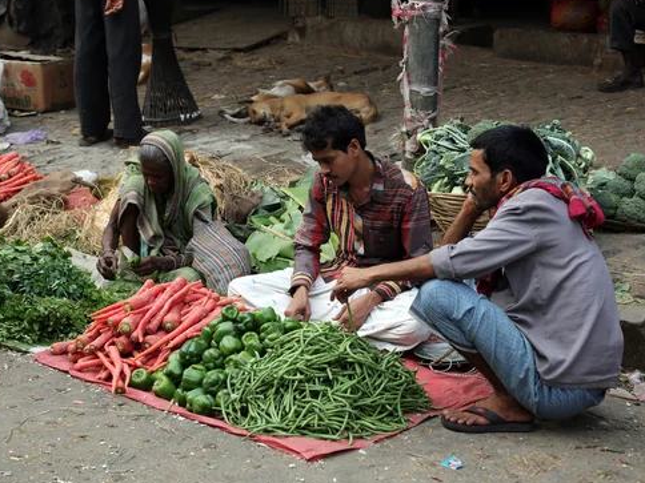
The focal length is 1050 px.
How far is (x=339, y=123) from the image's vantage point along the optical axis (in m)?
4.42

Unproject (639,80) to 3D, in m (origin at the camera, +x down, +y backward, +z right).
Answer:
(-1.45, -9.36, 2.85)

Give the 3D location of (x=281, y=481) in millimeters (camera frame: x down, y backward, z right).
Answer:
(836, -3640, -142)

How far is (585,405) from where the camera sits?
12.8 feet

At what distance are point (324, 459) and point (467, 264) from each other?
2.88ft

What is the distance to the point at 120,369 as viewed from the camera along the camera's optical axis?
4.58 meters

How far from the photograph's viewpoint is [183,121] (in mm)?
9335

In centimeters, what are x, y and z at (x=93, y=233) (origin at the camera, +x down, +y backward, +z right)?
(-5, -647, -141)

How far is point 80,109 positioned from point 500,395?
556 cm

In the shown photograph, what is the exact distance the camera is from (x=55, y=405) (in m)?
4.37

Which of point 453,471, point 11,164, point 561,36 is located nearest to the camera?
point 453,471

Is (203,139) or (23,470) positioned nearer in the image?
(23,470)

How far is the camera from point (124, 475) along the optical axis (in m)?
3.73

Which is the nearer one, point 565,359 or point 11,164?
point 565,359

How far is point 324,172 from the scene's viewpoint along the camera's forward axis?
455 centimetres

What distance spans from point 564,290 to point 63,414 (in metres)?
2.06

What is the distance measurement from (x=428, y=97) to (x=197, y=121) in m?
3.62

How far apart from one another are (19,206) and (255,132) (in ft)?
8.66

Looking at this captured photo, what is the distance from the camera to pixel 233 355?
14.3 feet

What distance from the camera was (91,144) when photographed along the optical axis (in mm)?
8792

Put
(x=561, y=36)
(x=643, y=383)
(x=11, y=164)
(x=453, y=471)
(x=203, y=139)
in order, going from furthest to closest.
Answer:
1. (x=561, y=36)
2. (x=203, y=139)
3. (x=11, y=164)
4. (x=643, y=383)
5. (x=453, y=471)

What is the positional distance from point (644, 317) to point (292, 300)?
1.59 metres

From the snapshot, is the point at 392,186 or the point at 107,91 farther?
the point at 107,91
